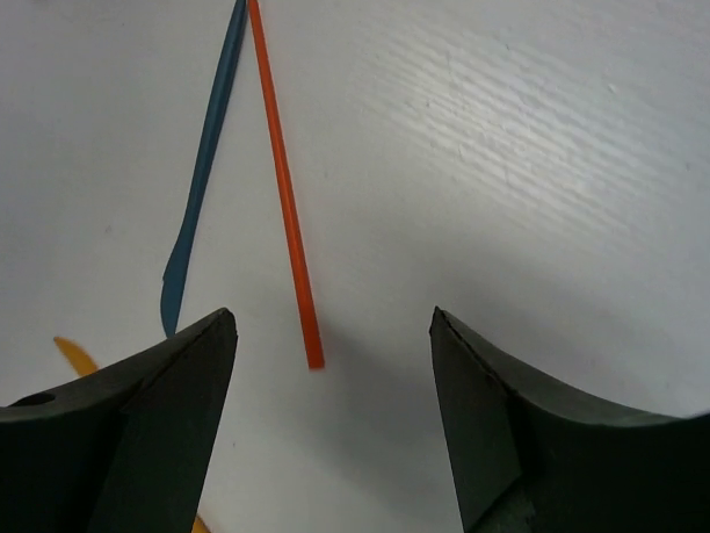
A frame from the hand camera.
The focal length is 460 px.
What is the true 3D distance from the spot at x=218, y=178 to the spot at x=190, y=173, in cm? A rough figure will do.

2 cm.

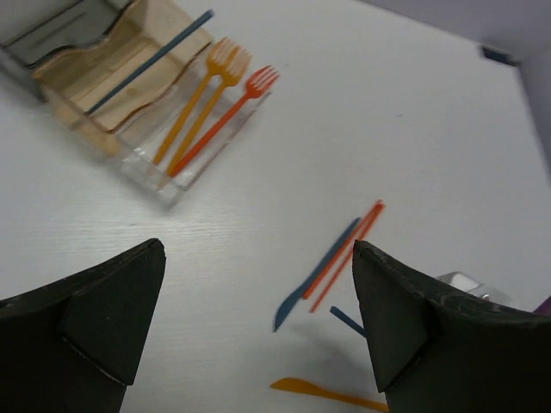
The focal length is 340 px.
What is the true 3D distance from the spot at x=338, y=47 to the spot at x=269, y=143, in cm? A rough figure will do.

23 cm.

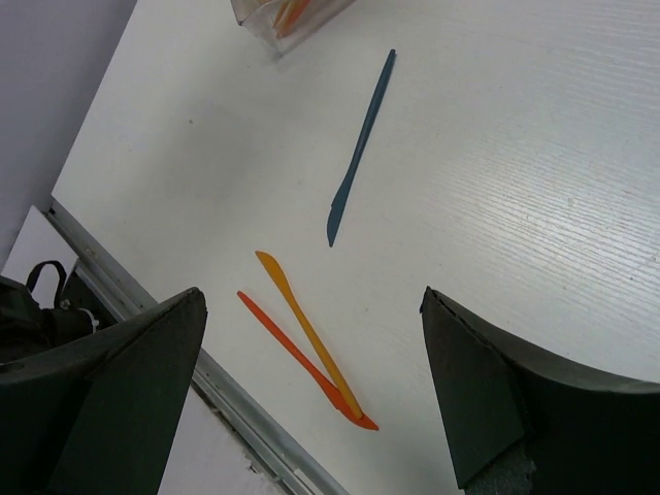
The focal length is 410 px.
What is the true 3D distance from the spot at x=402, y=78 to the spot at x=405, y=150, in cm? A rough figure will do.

7 cm.

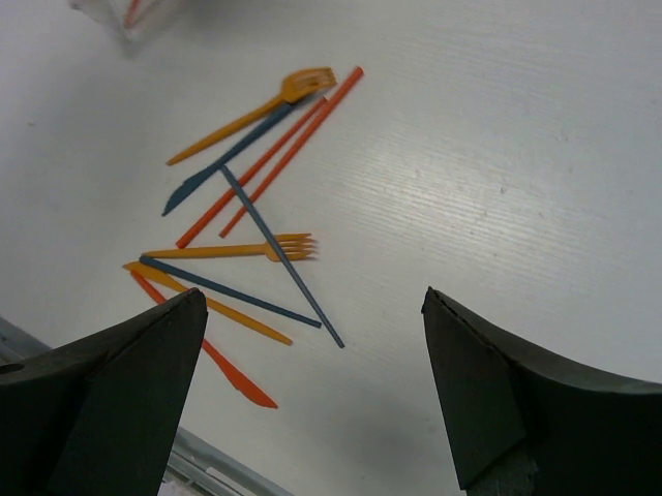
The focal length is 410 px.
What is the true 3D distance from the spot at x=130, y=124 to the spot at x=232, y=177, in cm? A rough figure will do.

14 cm.

